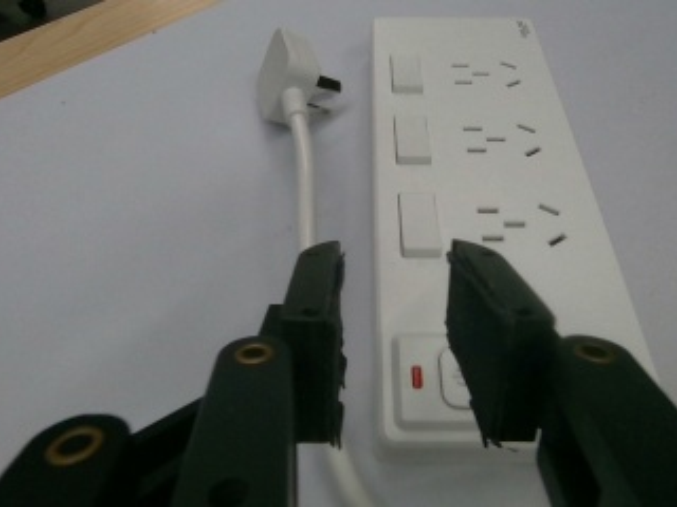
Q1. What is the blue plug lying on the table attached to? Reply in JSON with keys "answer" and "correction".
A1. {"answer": "a white cord", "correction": "The plug is white, not blue."}

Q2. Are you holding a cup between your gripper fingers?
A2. No, there is no cup between my gripper fingers.

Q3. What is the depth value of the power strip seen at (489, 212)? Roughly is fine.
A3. Relative to the camera, the power strip seen at (489, 212) sits at a depth of 17 cm.

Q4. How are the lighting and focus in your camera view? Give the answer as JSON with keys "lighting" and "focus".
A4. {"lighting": "dim and soft", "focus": "slightly soft, with the main objects still recognisable"}

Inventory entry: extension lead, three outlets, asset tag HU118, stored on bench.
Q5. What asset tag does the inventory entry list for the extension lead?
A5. Asset tag HU118

